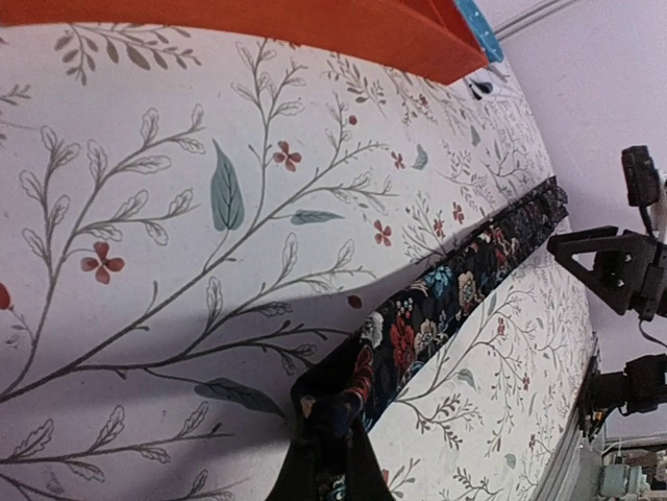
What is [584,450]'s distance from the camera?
1.318 feet

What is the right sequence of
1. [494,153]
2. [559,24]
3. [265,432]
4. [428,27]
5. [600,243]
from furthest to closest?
[559,24]
[494,153]
[600,243]
[428,27]
[265,432]

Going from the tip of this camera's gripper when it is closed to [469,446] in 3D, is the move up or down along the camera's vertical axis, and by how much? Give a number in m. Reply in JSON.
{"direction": "down", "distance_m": 0.074}

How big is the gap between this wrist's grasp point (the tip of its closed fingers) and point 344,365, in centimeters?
3.1

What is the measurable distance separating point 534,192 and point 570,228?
0.369 metres

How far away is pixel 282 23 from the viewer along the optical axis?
15.0cm

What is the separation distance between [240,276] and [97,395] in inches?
2.43

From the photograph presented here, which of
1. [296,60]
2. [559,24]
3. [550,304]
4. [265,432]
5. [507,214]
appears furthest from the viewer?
[559,24]

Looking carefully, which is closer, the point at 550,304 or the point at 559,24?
the point at 550,304

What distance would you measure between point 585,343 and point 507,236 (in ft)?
1.408

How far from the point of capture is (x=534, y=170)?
0.474 m

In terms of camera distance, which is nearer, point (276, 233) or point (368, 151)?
point (276, 233)

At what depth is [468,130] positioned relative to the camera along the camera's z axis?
0.306 m

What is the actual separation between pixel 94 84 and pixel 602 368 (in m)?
0.931

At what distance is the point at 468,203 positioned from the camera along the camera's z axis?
0.260m

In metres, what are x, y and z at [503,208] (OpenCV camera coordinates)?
(0.167, -0.036, 0.312)

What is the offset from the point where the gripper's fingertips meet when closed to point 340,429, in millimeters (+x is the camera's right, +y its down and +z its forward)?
(2, -7, -15)

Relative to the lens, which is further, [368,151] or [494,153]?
[494,153]

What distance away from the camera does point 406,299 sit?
0.510 ft

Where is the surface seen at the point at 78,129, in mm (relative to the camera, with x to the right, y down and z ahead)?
(-81, -37, 91)

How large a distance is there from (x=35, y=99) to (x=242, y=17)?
95mm

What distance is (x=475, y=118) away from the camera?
0.336 meters

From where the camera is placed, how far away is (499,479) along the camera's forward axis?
8.12 inches

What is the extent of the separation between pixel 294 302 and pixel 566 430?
43.9 centimetres

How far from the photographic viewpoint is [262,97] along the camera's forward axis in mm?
147

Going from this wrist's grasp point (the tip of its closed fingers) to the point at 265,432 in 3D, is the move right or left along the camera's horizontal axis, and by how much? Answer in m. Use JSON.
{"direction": "left", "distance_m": 0.023}

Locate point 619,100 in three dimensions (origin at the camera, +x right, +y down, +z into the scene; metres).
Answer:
(0.608, -0.304, 0.532)
